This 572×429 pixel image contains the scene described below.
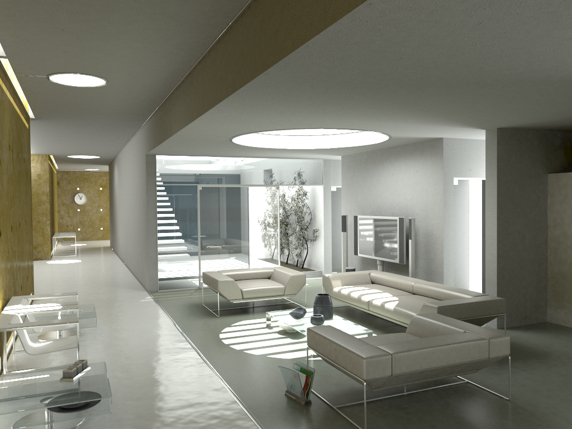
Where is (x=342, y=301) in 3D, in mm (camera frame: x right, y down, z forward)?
(842, 1312, 7432)

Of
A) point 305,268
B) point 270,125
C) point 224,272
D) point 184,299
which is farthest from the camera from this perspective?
point 305,268

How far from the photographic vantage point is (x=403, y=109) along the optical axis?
517 cm

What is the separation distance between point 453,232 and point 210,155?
4.91 meters

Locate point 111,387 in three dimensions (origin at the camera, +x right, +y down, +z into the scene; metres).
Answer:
(-1.66, 1.65, 4.71)

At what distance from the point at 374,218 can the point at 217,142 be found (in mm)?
3124

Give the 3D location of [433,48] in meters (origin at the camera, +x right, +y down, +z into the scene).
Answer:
(0.93, -1.04, 3.12)

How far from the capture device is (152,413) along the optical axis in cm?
413

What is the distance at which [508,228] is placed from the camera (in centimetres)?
672

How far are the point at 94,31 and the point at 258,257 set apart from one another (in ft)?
22.2

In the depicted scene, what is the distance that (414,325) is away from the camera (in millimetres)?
4995

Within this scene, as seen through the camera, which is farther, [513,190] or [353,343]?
[513,190]

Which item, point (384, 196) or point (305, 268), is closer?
point (384, 196)

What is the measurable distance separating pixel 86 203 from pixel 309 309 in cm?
1896

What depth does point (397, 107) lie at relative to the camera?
5078 mm

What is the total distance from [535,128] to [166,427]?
19.2ft

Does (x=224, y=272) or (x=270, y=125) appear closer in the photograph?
(x=270, y=125)

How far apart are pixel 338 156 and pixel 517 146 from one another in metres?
4.39

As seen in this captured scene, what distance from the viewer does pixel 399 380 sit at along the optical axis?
3.92 m

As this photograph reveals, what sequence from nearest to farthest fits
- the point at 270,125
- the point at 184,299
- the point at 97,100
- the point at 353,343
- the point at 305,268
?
the point at 353,343 < the point at 270,125 < the point at 97,100 < the point at 184,299 < the point at 305,268

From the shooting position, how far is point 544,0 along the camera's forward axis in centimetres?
238

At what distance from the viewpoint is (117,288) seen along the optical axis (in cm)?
1019

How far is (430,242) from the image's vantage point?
7876 mm
